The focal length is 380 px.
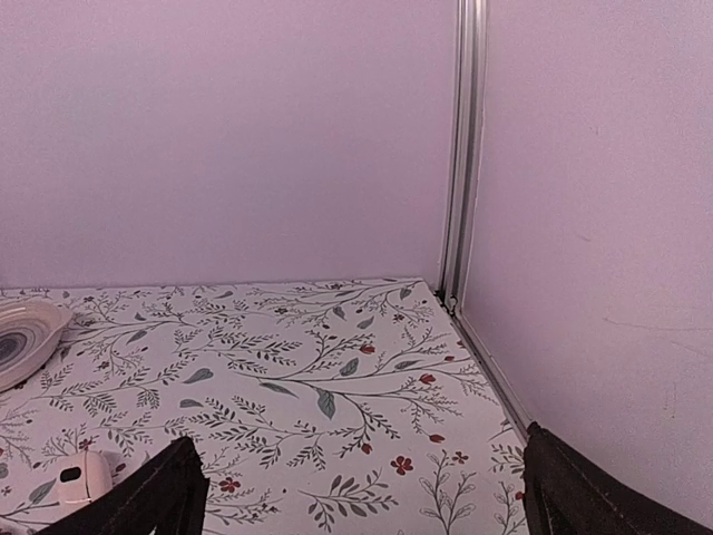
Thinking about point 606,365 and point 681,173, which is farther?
point 606,365

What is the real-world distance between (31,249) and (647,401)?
0.770 metres

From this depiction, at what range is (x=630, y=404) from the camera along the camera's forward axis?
20.9cm

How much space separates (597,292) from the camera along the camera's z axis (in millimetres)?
254

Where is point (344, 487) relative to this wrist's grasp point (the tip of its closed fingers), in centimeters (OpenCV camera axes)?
(-1.0, 10.3, 14.2)

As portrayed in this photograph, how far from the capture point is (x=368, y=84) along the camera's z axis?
437 millimetres

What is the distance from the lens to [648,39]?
0.167 meters

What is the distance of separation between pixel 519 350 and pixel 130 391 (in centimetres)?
39.8

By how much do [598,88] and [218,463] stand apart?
40.5 centimetres

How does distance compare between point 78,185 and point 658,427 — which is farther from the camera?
point 78,185

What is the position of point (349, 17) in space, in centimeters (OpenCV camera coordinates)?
(-1.0, -30.4, 39.9)

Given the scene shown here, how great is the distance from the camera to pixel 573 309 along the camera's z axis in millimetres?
285

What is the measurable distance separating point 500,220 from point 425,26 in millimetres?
264

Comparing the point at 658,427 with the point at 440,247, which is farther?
the point at 440,247

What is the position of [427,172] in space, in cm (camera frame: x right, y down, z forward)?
(9.3, -12.4, 49.3)

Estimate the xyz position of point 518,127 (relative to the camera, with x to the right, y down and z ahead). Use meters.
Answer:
(0.169, -0.144, 0.357)

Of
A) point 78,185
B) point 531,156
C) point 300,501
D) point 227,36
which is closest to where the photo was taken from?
point 300,501

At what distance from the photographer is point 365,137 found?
1.526 feet

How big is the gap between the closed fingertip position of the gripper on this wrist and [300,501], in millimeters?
173

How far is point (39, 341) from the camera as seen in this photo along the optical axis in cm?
33.8

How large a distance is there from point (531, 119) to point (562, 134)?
0.054m

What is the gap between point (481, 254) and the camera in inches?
18.63

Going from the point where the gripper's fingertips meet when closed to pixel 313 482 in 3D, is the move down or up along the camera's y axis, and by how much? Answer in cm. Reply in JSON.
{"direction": "down", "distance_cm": 10.1}

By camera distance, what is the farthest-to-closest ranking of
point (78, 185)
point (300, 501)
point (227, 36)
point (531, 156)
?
point (78, 185) > point (227, 36) > point (531, 156) > point (300, 501)

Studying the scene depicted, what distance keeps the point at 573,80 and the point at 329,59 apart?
286 mm

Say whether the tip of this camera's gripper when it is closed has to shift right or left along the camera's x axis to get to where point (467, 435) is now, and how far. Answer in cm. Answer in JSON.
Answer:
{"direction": "right", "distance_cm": 8.7}

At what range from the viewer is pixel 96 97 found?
15.31 inches
